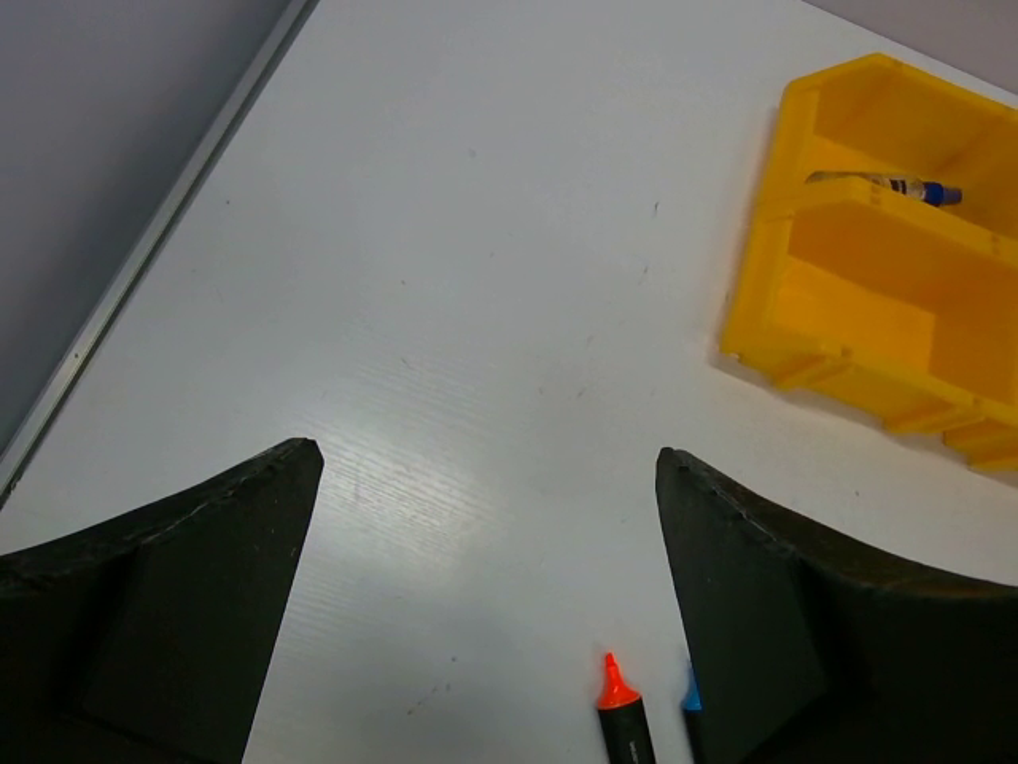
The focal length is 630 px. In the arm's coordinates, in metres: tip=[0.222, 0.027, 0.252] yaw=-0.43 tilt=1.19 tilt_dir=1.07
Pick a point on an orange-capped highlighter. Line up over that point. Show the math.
Orange-capped highlighter: pixel (621, 707)
Going straight down, the gripper lands at: (433, 533)
Offset right in the picture ≈ 0.109 m
Offset up in the picture ≈ -0.096 m
Picture right, in the arm's axes = (cos(yaw), sin(yaw)) = (cos(-0.43), sin(-0.43)) = (0.909, -0.417)
Picture up, in the arm's axes = (-sin(yaw), cos(yaw)) = (0.417, 0.909)
Move = offset right × picture right + offset up × picture up = 0.109 × (0.909, -0.417) + (-0.096) × (0.417, 0.909) = (0.059, -0.133) m
Target = tip + move = (0.222, 0.027) + (0.059, -0.133) = (0.281, -0.106) m
Length of the move = √(0.059² + (-0.133)²) = 0.145 m
Lined up already (within 0.02 m)? 0.145 ≥ 0.02, so no
